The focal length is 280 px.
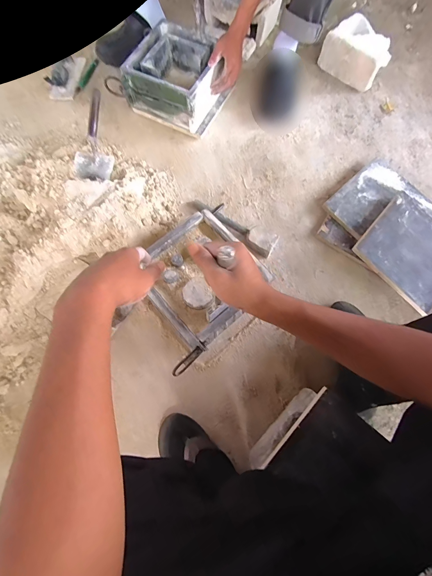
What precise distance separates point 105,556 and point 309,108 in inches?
42.27

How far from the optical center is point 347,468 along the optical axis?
1.506ft

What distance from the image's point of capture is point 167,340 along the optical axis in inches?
27.59

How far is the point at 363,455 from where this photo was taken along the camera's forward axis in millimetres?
469

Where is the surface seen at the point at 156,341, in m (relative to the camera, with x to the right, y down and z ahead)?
(-0.150, 0.133, 0.703)

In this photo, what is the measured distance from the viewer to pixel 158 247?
2.127ft

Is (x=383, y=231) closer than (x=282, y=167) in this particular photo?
Yes

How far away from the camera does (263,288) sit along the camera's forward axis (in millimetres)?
355

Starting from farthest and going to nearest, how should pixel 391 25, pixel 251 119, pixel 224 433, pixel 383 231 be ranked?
pixel 391 25, pixel 251 119, pixel 383 231, pixel 224 433

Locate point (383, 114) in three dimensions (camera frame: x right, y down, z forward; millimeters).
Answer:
(533, -553, 895)

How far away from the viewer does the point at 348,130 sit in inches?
34.75

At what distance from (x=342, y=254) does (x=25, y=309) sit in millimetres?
827

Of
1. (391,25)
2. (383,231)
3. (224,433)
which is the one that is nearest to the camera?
(224,433)

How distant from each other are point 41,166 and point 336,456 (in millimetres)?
961

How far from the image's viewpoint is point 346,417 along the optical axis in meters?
0.497

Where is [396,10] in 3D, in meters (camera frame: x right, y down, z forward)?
(0.681, -1.044, 1.059)

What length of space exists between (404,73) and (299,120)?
41.7 cm

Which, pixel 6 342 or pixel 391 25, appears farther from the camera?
pixel 391 25

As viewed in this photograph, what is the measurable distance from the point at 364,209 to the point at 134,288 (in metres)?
0.721

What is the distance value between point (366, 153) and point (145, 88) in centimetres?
68.1

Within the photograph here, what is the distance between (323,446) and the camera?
1.565 ft

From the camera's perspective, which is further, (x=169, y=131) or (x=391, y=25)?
(x=391, y=25)

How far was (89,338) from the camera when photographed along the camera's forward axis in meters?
0.235
